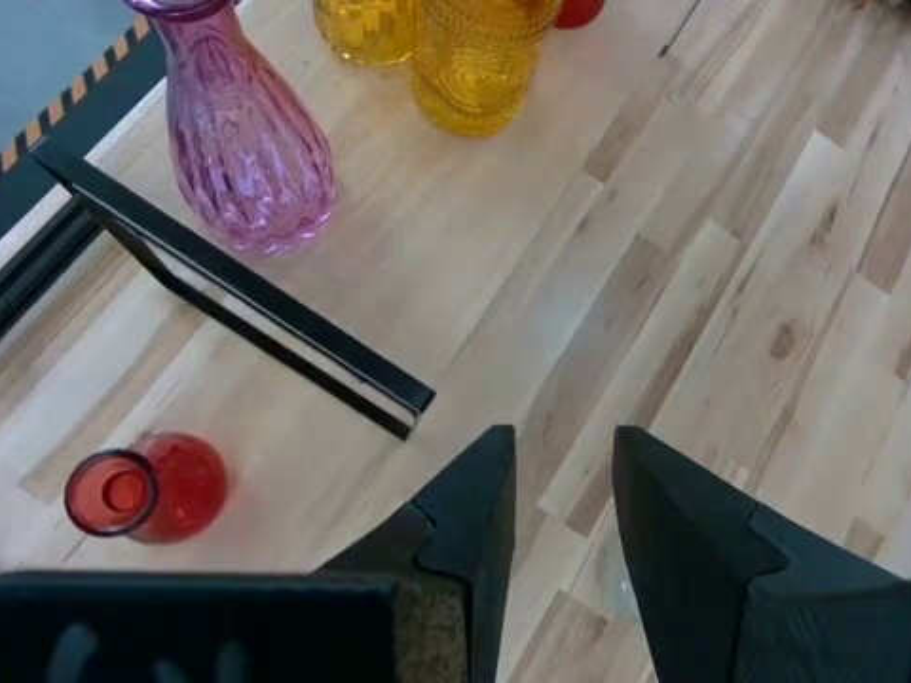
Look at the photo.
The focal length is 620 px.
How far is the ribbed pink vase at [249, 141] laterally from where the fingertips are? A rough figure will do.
Left: 0.11 metres.

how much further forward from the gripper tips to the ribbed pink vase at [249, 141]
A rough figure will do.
0.15 metres.

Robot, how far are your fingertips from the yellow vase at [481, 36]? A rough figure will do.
0.21 metres.

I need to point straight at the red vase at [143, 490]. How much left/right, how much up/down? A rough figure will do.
Left: 0.20 metres / down: 0.12 metres.

